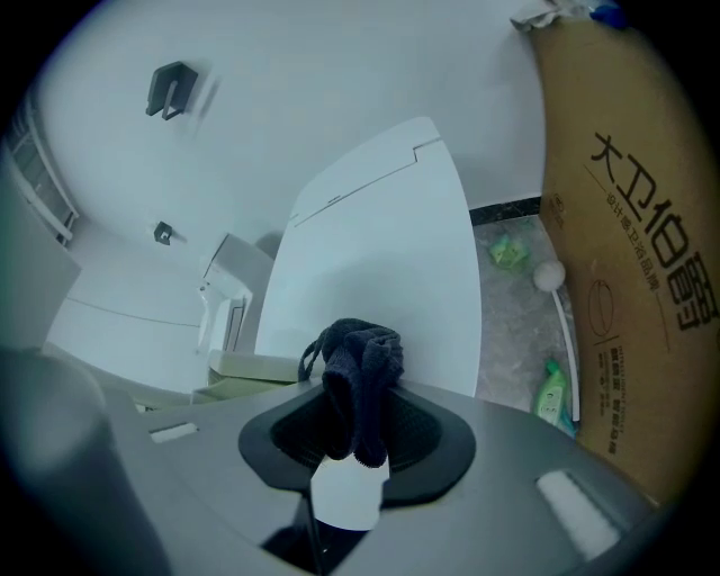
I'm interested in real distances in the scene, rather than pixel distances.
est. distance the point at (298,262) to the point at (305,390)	270 mm
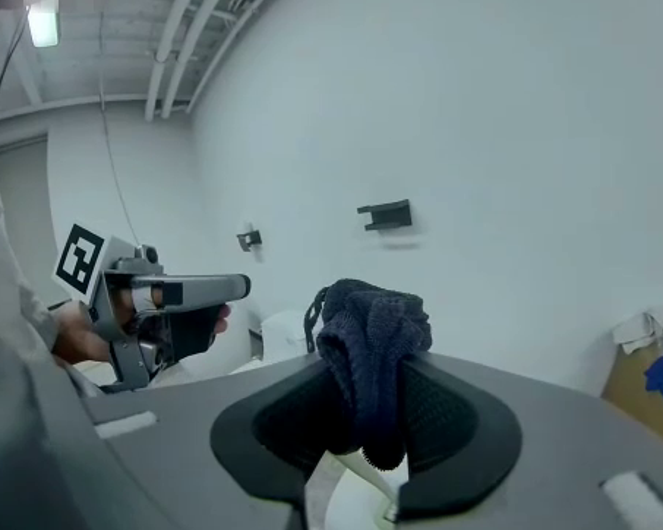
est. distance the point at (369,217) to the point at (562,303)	772 mm
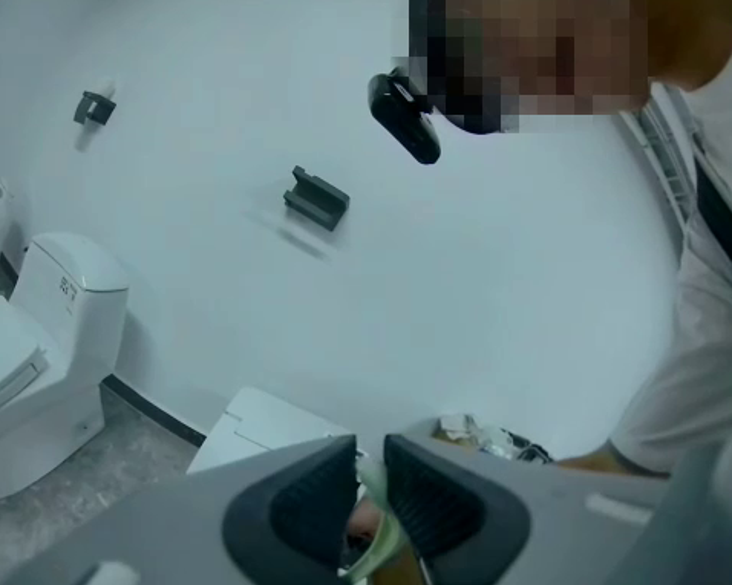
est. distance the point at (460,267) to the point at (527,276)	299 mm
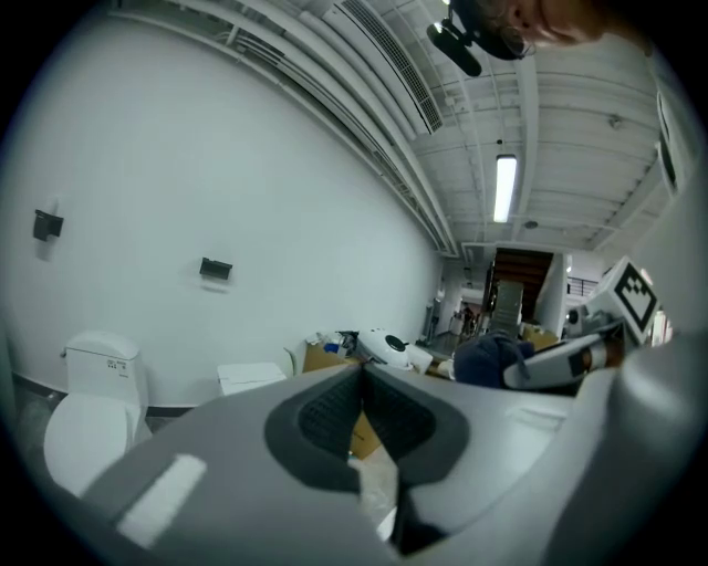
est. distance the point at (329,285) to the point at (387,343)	729 mm
